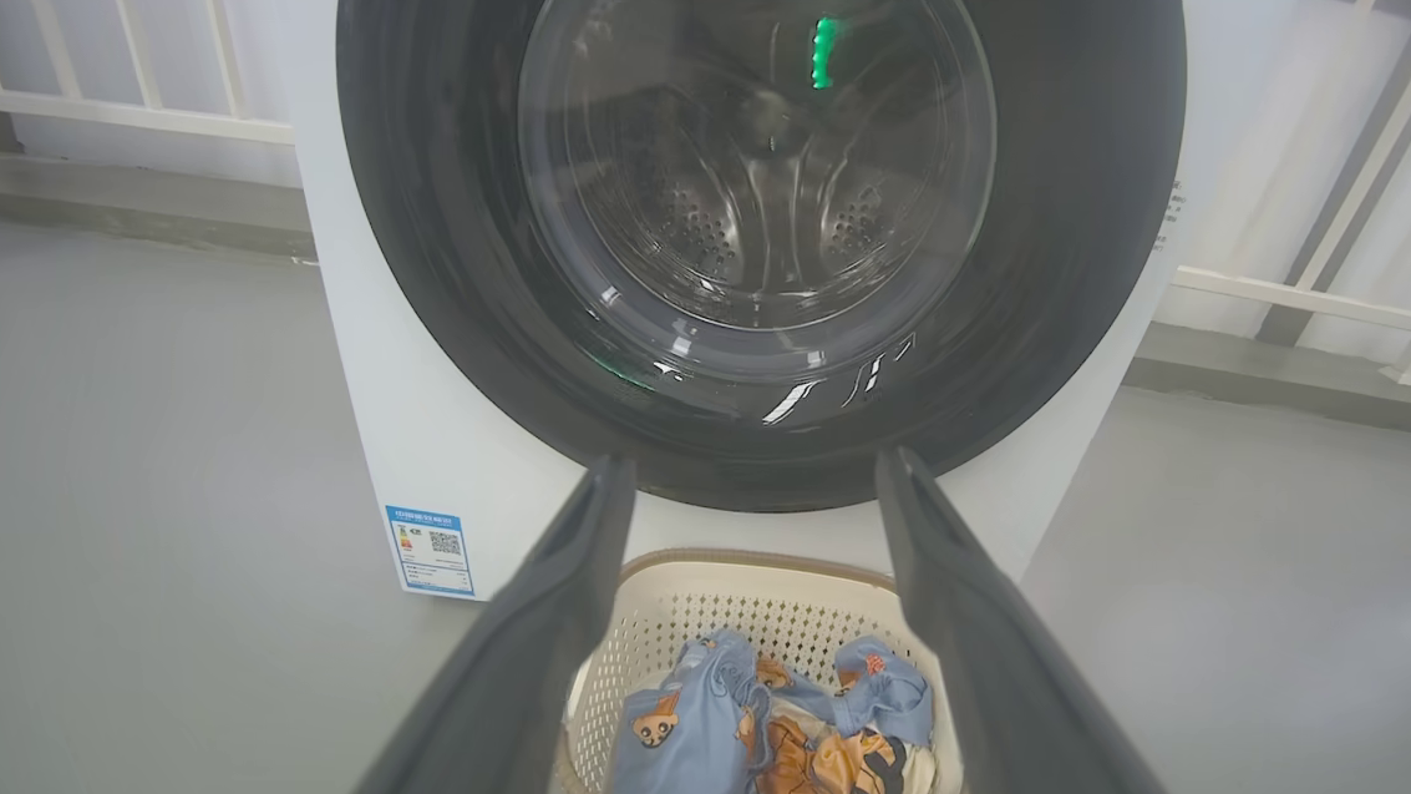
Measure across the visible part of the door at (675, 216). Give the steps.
True span ≈ 48.7 cm
Opposite edges: (368, 216), (1161, 216)
Span in pixels = 1161 - 368 = 793 px
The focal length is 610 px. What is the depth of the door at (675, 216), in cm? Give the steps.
Depth = focal length · true span / span in pixels = 610 · 48.7 / 793 = 37.5 cm
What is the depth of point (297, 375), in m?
0.932
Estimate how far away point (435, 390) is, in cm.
47.9
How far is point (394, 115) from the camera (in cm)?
35.1
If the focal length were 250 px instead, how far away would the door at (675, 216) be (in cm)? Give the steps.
Depth = focal length · true span / span in pixels = 250 · 48.7 / 793 = 15.4 cm
